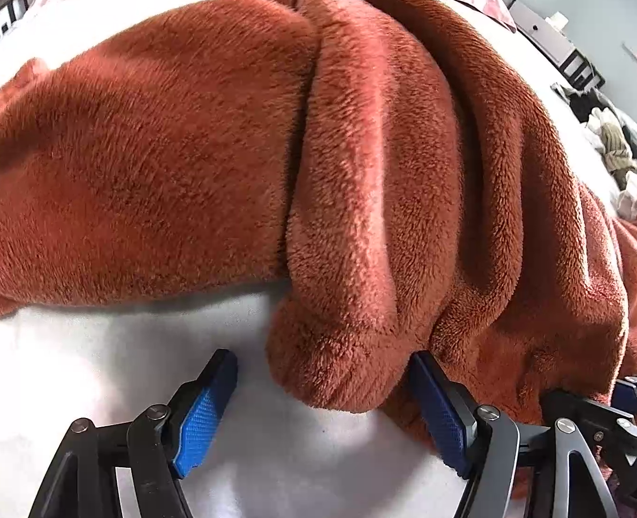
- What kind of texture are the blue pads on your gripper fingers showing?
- A fine ridged or grid-like texture
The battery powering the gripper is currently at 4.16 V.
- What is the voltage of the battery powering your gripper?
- 4.16 V
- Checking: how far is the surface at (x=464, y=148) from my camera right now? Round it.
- 9 cm
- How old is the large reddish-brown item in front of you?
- I can't tell its age from the photo.
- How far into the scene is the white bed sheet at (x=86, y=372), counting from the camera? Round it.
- 10 cm
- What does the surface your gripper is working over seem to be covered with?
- Smooth white fabric
